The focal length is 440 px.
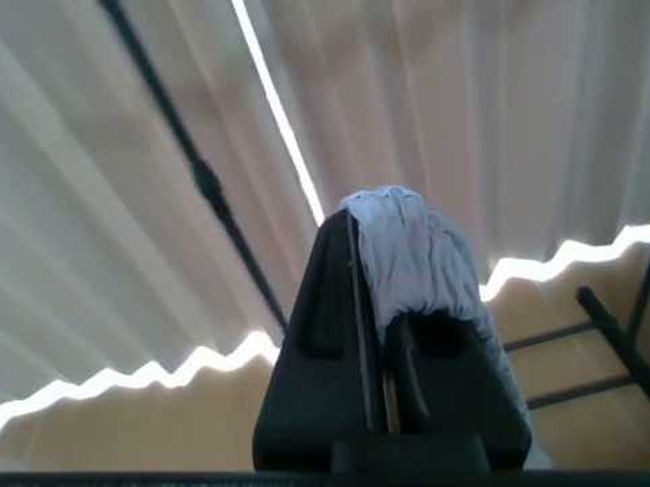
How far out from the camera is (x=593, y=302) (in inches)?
44.00

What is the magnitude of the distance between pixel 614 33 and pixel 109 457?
1.572 meters

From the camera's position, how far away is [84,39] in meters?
0.741

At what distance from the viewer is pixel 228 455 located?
44.35 inches

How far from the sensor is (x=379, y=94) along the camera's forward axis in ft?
2.761

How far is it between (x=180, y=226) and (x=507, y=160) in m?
0.752

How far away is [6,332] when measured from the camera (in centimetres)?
117.9

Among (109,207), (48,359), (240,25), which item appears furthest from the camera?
(48,359)

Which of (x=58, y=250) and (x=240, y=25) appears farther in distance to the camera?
(x=58, y=250)

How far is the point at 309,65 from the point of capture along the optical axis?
0.797 metres

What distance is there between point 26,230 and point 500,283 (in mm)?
1195

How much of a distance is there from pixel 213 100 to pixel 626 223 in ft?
3.561

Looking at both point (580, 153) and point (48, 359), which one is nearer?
point (580, 153)

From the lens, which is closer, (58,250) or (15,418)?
(58,250)

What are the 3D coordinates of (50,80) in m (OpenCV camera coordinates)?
(-0.486, -0.290, 0.777)

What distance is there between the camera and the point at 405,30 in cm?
77.3

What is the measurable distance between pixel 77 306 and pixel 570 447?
48.35 inches

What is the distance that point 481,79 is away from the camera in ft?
2.764

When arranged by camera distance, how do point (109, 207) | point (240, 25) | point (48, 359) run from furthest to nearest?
point (48, 359)
point (109, 207)
point (240, 25)

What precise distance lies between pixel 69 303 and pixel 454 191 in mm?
1003

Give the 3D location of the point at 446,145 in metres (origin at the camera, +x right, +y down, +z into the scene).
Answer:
(0.257, -0.209, 0.927)

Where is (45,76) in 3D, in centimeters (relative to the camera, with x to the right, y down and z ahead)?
(-49.3, -29.6, 77.3)

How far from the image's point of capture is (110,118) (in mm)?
834
